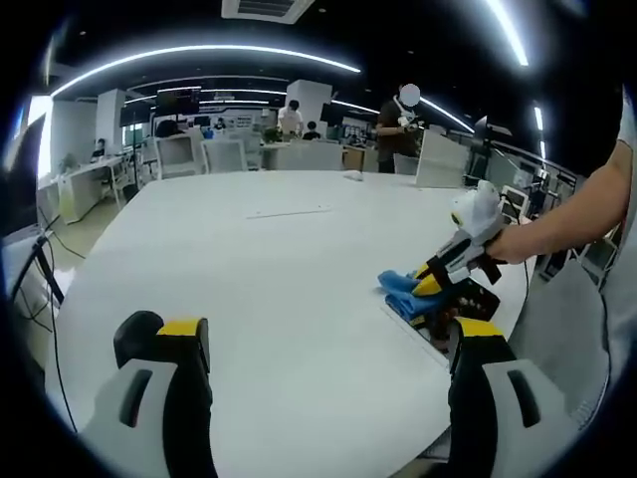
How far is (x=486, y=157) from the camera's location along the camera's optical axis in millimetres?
2009

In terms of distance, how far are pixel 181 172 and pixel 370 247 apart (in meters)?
1.906

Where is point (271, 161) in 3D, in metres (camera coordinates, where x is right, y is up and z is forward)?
(-0.748, 0.996, 2.656)

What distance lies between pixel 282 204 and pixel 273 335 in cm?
52.3

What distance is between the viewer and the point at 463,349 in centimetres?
7.0

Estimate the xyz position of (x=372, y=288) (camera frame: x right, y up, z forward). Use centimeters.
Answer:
(8.2, -9.3, 36.1)

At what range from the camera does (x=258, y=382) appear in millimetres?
181

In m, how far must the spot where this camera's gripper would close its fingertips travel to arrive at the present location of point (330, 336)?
0.157

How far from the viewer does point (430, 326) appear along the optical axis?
0.276 m

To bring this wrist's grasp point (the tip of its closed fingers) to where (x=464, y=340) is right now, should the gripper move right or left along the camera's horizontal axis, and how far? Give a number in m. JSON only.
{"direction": "right", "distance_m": 0.065}

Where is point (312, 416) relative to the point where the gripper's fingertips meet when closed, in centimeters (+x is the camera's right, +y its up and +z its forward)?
(-1.2, -13.2, 3.0)

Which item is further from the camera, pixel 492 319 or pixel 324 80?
pixel 324 80

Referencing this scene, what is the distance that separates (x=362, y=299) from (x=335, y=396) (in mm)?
175

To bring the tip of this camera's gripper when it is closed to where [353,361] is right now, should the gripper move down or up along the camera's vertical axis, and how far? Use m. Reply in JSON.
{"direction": "down", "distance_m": 0.104}

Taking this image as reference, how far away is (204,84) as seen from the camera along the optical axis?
11.538 feet

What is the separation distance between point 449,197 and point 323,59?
135.96 inches

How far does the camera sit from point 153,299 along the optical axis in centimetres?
24.2

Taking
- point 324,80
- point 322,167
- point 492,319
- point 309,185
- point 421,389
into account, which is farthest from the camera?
point 324,80

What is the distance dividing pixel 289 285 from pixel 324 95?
5.016 metres

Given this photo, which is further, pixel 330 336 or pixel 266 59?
pixel 266 59

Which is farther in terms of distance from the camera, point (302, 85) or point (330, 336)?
point (302, 85)

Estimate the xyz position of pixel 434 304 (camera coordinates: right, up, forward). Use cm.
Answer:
(16.9, -10.7, 28.8)

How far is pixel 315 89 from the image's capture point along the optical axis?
395.2 cm

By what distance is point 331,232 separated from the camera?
55.0 centimetres

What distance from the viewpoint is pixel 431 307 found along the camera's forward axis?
0.940 ft

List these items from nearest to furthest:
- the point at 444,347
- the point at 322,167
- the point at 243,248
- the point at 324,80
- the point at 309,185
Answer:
the point at 444,347 < the point at 243,248 < the point at 309,185 < the point at 322,167 < the point at 324,80

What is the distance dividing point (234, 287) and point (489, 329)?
1.101ft
